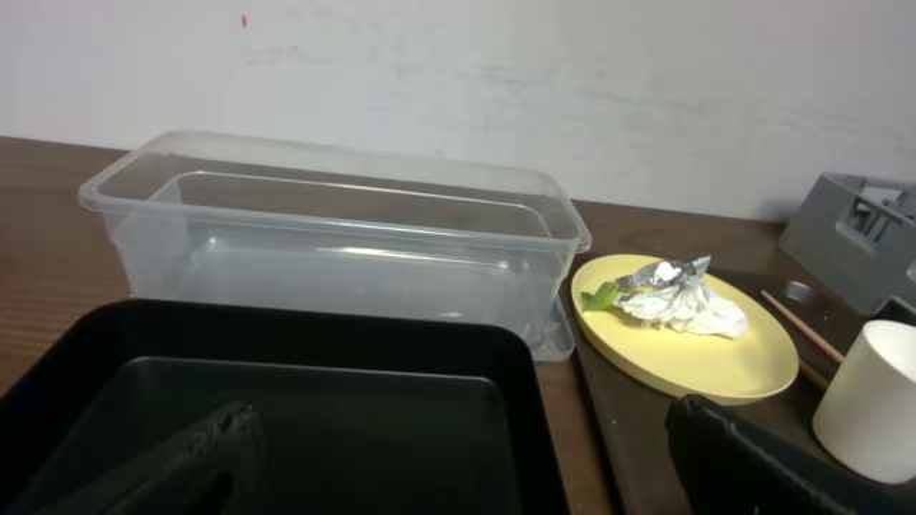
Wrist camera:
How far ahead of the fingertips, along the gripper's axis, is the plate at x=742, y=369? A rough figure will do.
23 cm
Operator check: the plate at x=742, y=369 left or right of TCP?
right
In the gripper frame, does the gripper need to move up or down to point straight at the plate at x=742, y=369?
down
